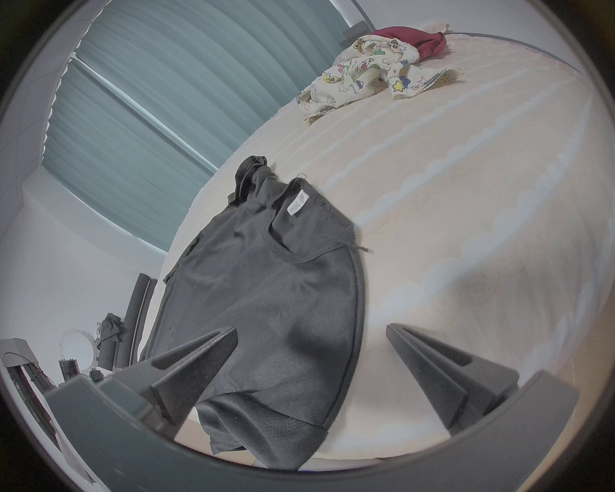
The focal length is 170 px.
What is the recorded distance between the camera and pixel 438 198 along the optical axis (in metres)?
0.102

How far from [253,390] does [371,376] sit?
0.327ft

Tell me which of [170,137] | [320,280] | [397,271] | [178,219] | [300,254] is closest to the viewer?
[397,271]

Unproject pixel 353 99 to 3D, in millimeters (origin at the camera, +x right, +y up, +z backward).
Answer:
(100, 312, -273)

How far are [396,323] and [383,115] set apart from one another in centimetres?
27.0

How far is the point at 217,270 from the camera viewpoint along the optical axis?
0.833 feet

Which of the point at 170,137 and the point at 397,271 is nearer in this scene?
the point at 397,271

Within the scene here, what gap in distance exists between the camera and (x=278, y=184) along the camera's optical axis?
0.220m

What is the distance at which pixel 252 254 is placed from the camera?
8.21 inches

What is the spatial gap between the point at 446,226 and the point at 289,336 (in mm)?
140

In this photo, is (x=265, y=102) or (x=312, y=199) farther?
(x=265, y=102)

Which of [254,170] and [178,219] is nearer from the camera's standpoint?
[254,170]

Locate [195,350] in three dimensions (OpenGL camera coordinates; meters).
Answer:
(-0.051, -0.048, -0.059)

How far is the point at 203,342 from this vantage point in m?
0.067

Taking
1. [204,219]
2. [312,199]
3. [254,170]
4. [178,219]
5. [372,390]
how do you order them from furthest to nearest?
[178,219] → [204,219] → [254,170] → [312,199] → [372,390]

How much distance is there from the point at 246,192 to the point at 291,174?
10.9 cm

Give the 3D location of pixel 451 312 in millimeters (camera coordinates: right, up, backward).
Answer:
(79, -36, -69)

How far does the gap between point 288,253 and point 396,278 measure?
105 millimetres

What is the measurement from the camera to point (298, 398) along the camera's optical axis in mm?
87

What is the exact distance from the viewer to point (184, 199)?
1.580 metres

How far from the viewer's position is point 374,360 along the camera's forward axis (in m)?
0.081

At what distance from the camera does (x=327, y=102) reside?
31.1 cm

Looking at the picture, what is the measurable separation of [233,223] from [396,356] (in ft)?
0.947
